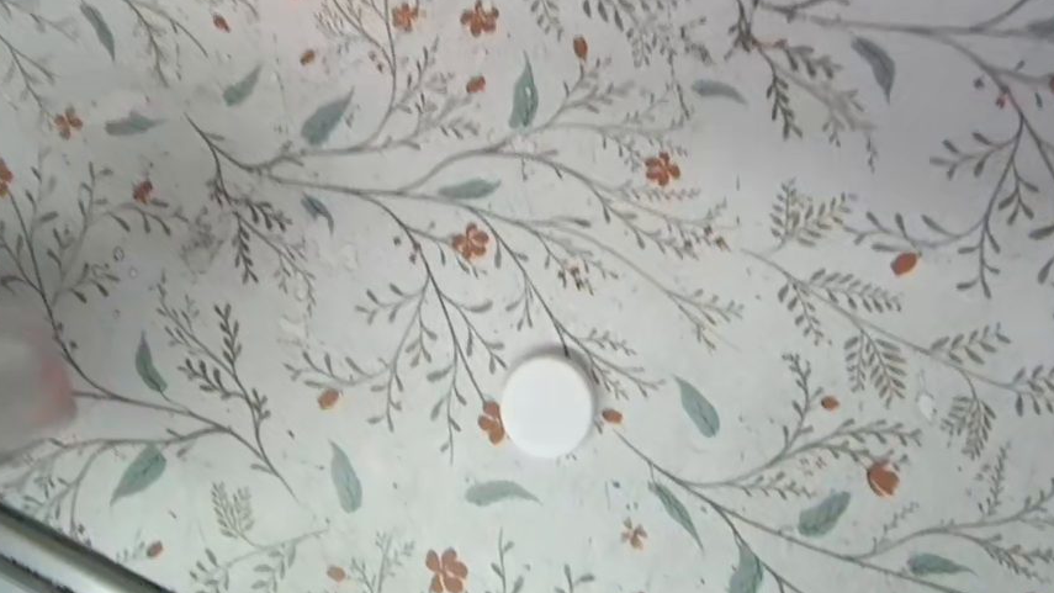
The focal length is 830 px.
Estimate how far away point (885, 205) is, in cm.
34.1
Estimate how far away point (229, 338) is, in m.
0.39
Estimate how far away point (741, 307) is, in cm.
34.8
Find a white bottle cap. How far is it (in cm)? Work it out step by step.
Location: (549, 391)
Opposite edges: (501, 412), (594, 400)
Size in the image = sqrt((594 - 501)^2 + (412 - 400)^2) = 94 px
Real size ≈ 4.0 cm
Distance = focal length * real size / size in the image = 830 * 4.0 / 94 = 35.3 cm
